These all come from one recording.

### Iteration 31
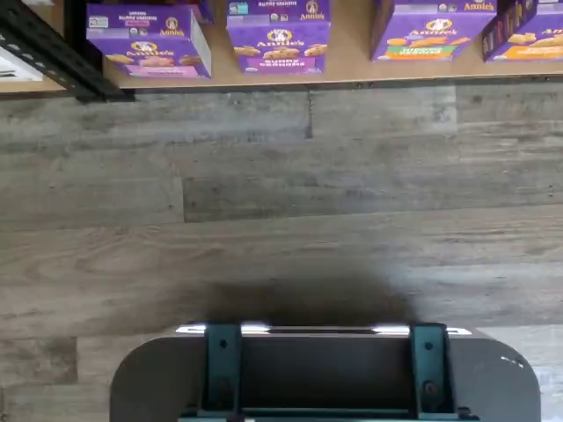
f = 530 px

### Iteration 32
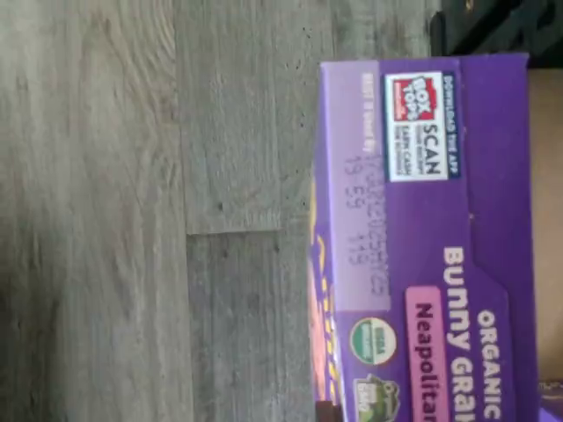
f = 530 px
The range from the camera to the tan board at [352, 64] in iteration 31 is 0.905 m.
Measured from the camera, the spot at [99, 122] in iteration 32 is 0.472 m away.
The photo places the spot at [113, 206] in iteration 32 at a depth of 0.469 m.
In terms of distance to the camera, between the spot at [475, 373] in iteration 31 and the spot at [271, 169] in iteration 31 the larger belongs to the spot at [271, 169] in iteration 31.
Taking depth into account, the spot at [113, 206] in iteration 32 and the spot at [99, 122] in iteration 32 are 0.076 m apart.
